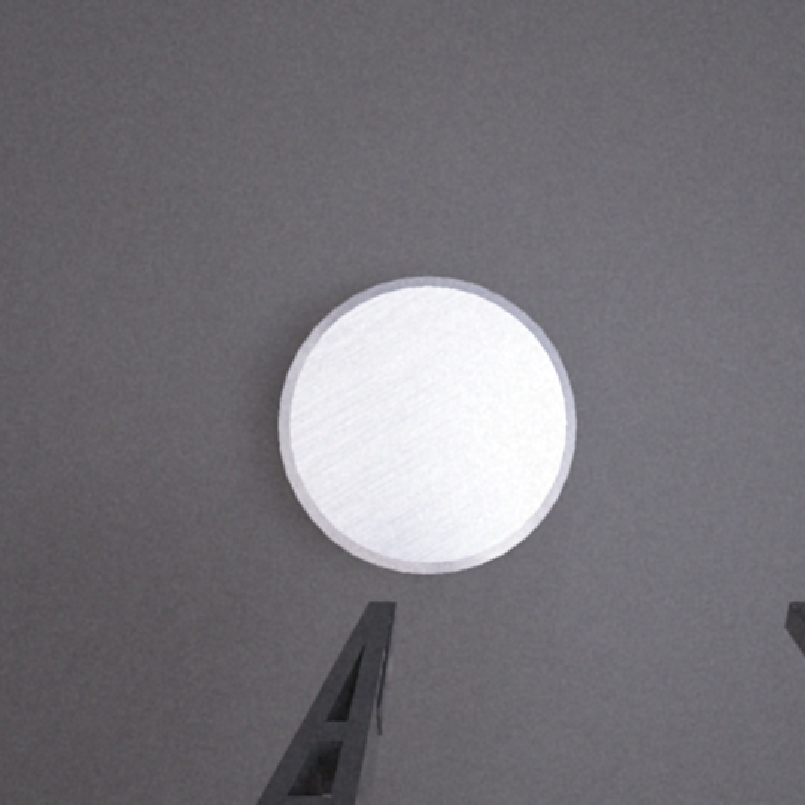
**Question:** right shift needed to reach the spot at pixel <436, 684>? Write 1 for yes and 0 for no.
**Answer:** 0

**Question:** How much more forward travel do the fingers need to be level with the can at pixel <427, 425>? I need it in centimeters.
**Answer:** 8.1

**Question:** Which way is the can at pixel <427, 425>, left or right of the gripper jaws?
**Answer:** left

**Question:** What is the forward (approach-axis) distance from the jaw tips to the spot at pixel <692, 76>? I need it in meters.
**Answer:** 0.169

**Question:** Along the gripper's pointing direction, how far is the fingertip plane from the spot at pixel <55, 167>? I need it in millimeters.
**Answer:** 141

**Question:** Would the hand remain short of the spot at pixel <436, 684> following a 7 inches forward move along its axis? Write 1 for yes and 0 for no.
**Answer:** 0

